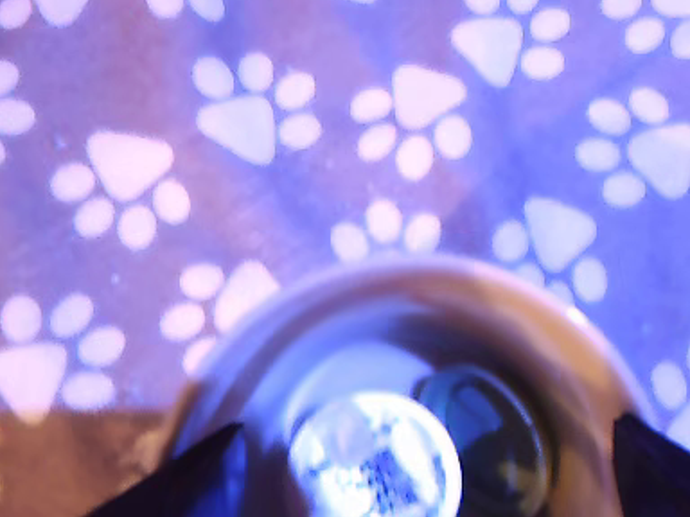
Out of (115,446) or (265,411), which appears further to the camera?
(115,446)

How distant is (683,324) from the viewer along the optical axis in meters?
0.203

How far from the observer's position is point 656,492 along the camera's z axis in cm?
10.4

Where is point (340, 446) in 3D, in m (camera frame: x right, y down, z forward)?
(-0.001, 0.037, 0.159)

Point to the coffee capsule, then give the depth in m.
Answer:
(374, 480), 0.157 m

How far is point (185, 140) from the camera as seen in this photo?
21.5cm

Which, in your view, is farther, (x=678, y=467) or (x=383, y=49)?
(x=383, y=49)

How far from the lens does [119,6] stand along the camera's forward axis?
0.222 meters

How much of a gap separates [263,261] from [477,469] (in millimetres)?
75

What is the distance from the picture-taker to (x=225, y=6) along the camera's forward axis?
0.725 feet

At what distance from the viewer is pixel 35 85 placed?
21.9 centimetres

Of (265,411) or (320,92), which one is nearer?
(265,411)

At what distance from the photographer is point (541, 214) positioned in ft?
0.686

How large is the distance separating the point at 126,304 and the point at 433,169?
8.6cm

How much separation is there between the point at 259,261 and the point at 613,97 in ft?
0.340

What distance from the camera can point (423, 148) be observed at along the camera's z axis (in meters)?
0.213

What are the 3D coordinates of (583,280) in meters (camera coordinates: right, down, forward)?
(0.061, 0.006, 0.206)

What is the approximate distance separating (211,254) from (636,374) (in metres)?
0.113
